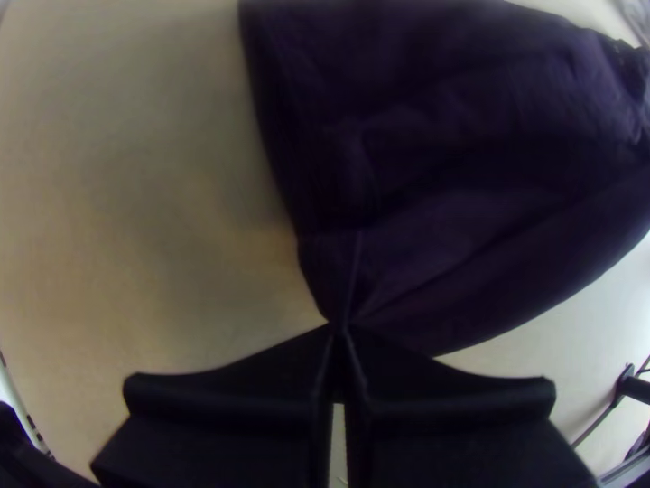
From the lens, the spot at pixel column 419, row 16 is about 6.7 inches away.
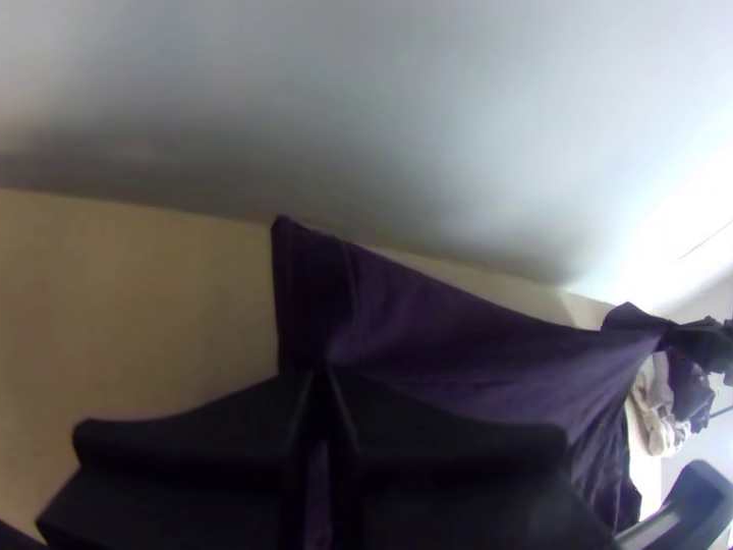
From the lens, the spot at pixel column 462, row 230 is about 20.6 inches away.
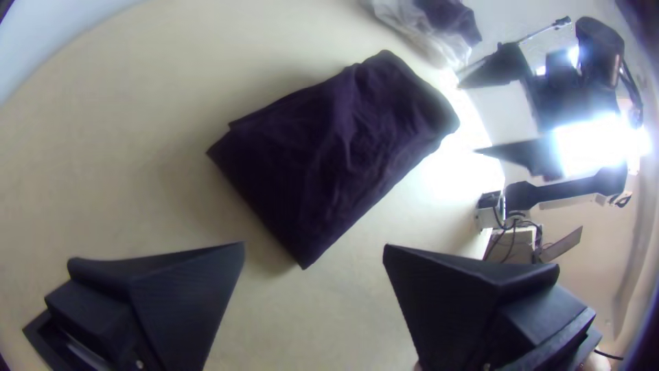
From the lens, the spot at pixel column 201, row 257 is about 2.8 inches away.
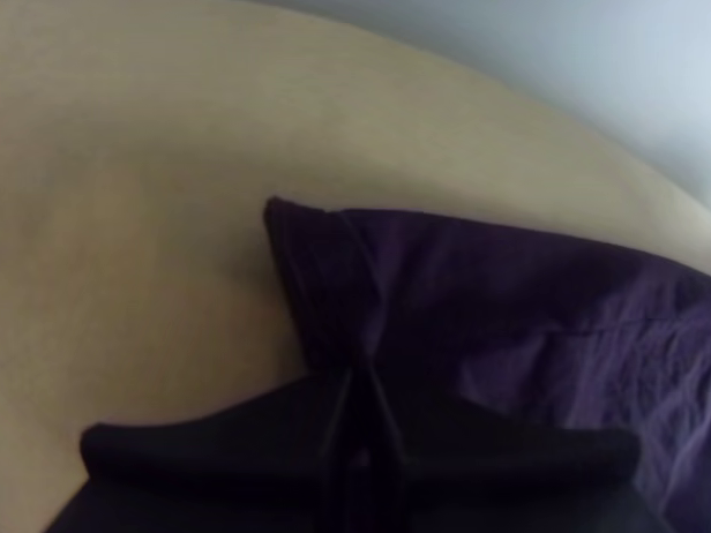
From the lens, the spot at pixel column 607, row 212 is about 8.4 inches away.
